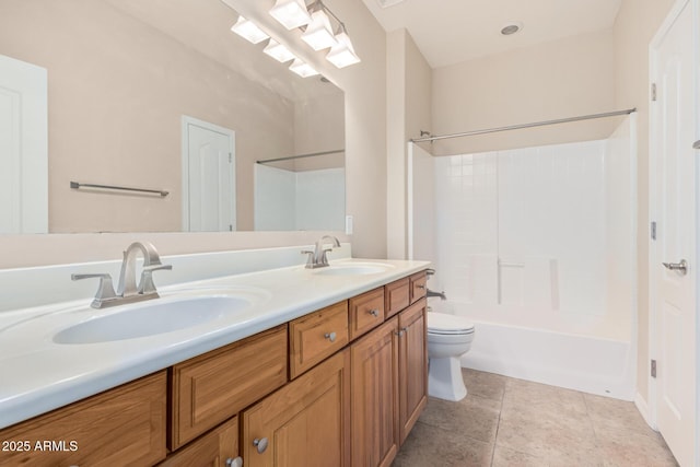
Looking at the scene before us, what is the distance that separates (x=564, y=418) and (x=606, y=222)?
1.59 m

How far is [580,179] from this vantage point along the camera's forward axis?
2701mm

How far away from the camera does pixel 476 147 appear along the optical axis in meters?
3.12

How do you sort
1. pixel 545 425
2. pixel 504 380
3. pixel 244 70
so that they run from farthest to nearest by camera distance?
pixel 504 380
pixel 545 425
pixel 244 70

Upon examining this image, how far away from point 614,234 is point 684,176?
1.25 m

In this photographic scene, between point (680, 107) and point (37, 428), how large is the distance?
2183 mm

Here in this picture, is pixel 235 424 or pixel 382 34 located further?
pixel 382 34

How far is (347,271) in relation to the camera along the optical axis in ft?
5.60

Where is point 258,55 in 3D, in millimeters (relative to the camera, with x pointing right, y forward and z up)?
(-415, 1514, 811)

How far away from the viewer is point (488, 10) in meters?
2.41

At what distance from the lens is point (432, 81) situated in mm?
3287

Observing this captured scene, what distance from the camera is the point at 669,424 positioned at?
1520mm

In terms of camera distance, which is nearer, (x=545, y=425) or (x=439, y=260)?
(x=545, y=425)

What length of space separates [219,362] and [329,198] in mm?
1421

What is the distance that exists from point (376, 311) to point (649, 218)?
1614 mm

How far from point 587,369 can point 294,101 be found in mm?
2395

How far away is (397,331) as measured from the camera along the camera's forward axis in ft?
4.56

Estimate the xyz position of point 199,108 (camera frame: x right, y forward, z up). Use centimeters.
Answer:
(-56, 124, 46)

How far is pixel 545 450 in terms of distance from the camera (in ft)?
5.12

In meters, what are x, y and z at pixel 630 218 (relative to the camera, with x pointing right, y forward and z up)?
(1.76, 2.09, 0.10)

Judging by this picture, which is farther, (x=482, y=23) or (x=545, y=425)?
(x=482, y=23)

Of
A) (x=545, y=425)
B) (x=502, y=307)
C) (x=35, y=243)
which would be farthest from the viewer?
(x=502, y=307)

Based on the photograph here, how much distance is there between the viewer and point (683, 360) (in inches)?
54.4
